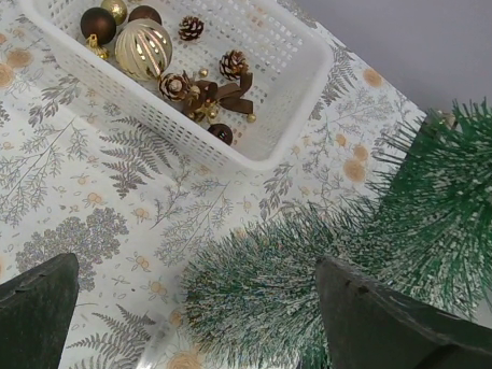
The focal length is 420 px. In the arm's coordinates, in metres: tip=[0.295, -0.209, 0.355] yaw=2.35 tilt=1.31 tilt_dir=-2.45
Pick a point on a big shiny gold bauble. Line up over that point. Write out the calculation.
Big shiny gold bauble: pixel (144, 44)
Going straight down, the gripper lands at: (96, 356)
Offset right in the picture ≈ 0.010 m
Offset up in the picture ≈ 0.364 m
Picture right, in the arm's axes = (cos(yaw), sin(yaw)) = (cos(2.35), sin(2.35)) = (-0.703, 0.711)
Picture up, in the arm's axes = (-sin(yaw), cos(yaw)) = (-0.711, -0.703)
Move = offset right · picture right + offset up · picture up = 0.010 · (-0.703, 0.711) + 0.364 · (-0.711, -0.703) = (-0.266, -0.249) m
Goal = tip + move = (0.295, -0.209) + (-0.266, -0.249) = (0.029, -0.458) m
Length of the move = √((-0.266)² + (-0.249)²) = 0.364 m
Lined up to begin with (within 0.02 m)? 0.364 ≥ 0.02, so no
